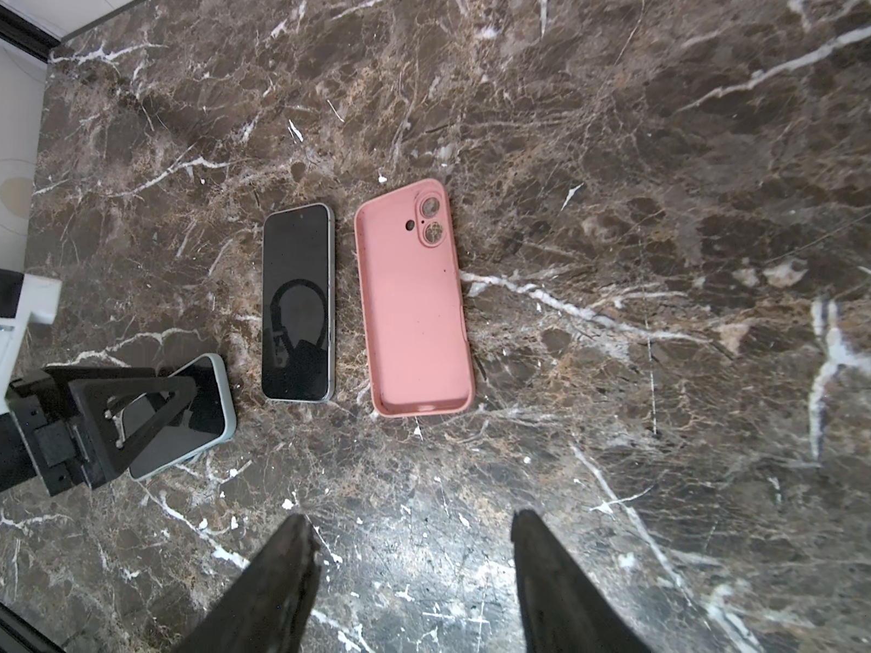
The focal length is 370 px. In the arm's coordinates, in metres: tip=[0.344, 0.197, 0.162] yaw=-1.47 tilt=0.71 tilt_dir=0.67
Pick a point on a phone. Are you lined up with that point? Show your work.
Phone: at (298, 363)
Going straight down, the gripper lands at: (509, 435)
Gap right in the picture ≈ -0.160 m
Gap up in the picture ≈ 0.044 m
Picture right, in the arm's axes = (cos(yaw), sin(yaw)) = (cos(-1.47), sin(-1.47)) = (0.101, -0.995)
Picture up, in the arm's axes = (-sin(yaw), cos(yaw)) = (0.995, 0.101)
Move = gap right × picture right + gap up × picture up = -0.160 × (0.101, -0.995) + 0.044 × (0.995, 0.101) = (0.028, 0.164) m
Target = tip + move = (0.344, 0.197) + (0.028, 0.164) = (0.372, 0.361) m
Distance to move = √(0.028² + 0.164²) = 0.166 m
Lined up (within 0.02 m)? 0.166 ≥ 0.02, so no
